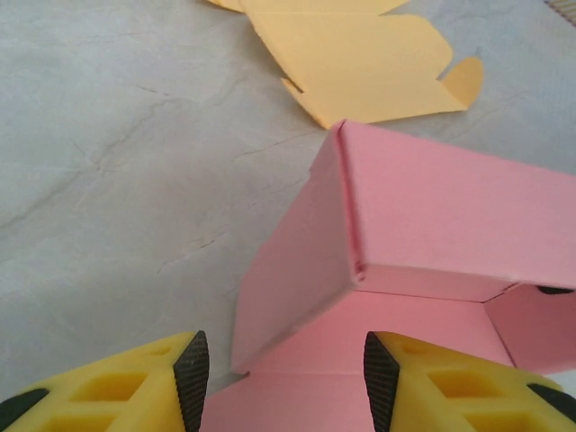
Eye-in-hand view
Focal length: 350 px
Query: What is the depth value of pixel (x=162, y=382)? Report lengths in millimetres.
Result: 64 millimetres or so.
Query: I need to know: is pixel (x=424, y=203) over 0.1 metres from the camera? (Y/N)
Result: N
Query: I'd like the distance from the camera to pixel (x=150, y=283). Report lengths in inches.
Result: It's roughly 6.4 inches from the lens.
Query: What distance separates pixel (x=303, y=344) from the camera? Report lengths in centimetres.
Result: That's 16.1 centimetres.
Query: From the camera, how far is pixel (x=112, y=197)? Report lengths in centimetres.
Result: That's 17.9 centimetres.
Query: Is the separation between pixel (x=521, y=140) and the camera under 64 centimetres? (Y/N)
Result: Y
